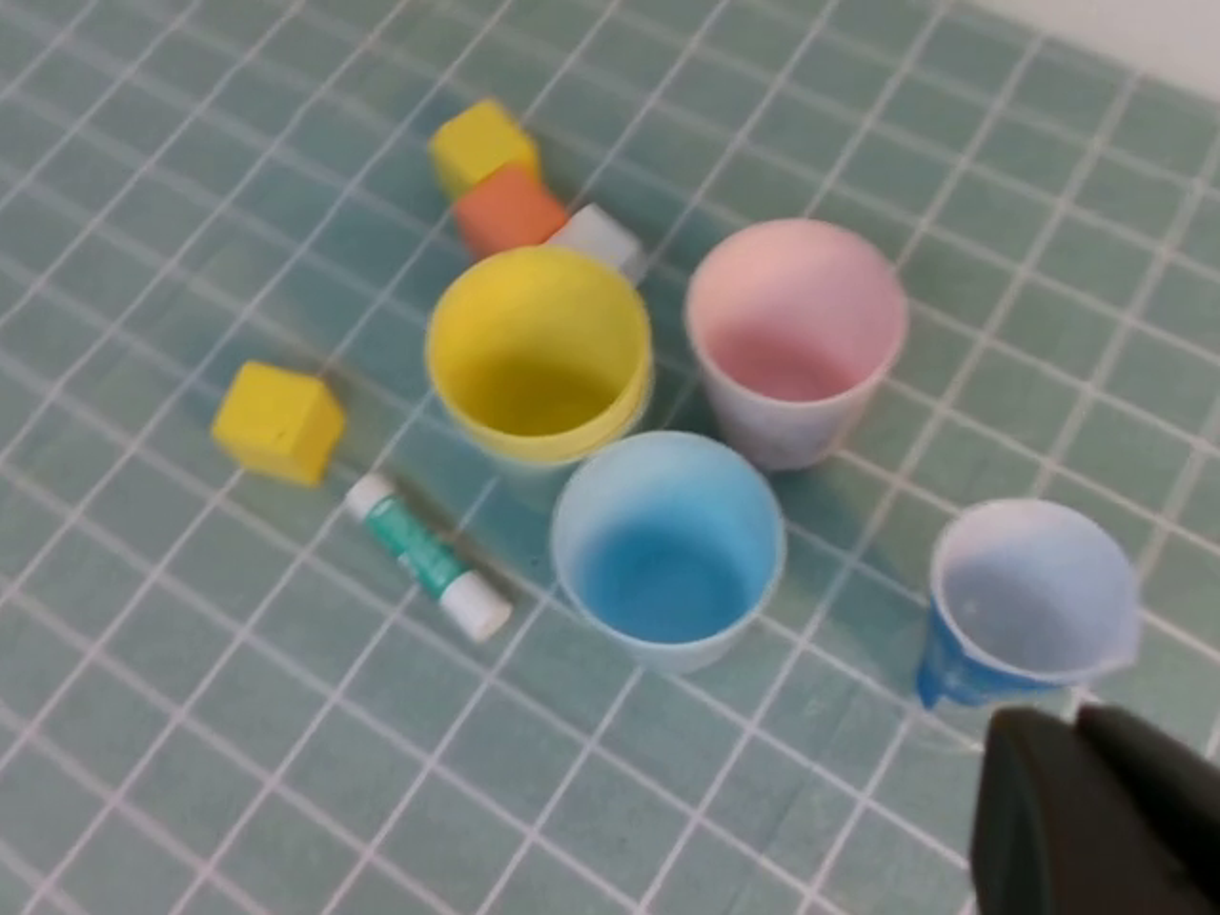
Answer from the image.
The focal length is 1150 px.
the pink cup seen at (x=793, y=304) width, estimated (millimeters): 81
the yellow cup seen at (x=540, y=342) range from camera (millimeters): 456
the light blue cup seen at (x=1064, y=610) depth value (millimeters): 378
